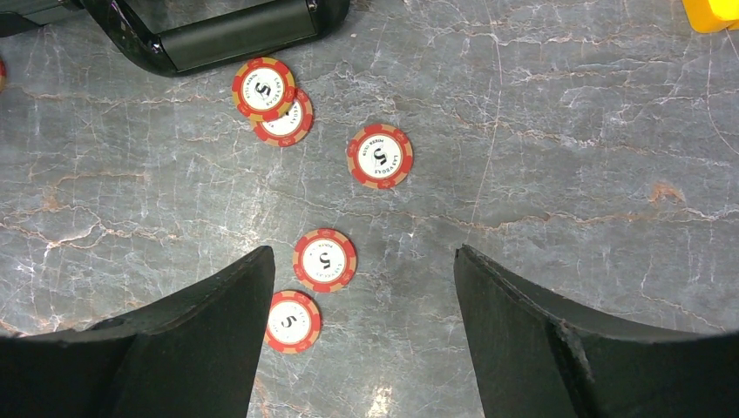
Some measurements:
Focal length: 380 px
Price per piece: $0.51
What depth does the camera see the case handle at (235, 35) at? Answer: 21.7cm.
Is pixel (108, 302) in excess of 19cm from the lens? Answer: Yes.
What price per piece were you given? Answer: The price I was given is $0.51 per piece.
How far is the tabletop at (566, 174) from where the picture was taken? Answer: 22.6cm.
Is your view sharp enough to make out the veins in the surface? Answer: Yes, they're clearly visible
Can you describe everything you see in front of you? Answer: I'm looking down at a grey marbled surface with several red and white poker chips scattered on the left half, two of them overlapping. A black handle-like object lies at the top left, and part of something yellow shows in the top right corner. My two dark gripper fingers reach in from the lower left and lower right.
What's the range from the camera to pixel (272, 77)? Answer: 23.1cm.
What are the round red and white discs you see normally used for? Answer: Betting in games like poker
